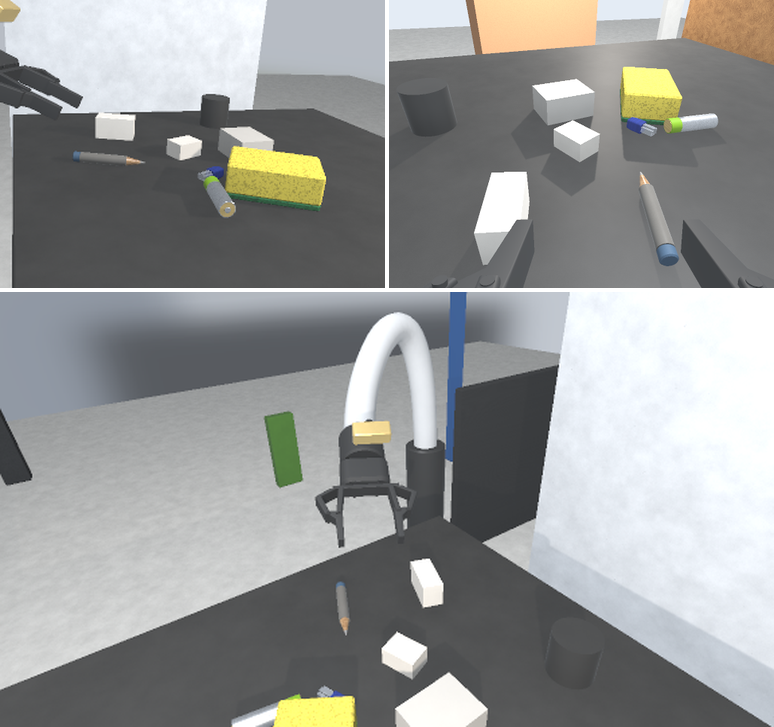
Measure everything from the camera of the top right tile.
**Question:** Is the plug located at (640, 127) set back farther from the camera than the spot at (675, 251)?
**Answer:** yes

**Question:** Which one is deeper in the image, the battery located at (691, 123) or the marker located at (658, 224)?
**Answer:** That's the battery.

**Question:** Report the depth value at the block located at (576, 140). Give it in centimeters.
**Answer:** I'd estimate 26.6 cm.

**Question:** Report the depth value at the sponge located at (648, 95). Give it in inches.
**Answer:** It's 12.7 in away.

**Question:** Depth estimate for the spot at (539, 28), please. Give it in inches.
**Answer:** I'd say 62.3 in.

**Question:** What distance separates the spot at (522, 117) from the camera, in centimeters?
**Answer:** Roughly 34.6 cm from the viewpoint.

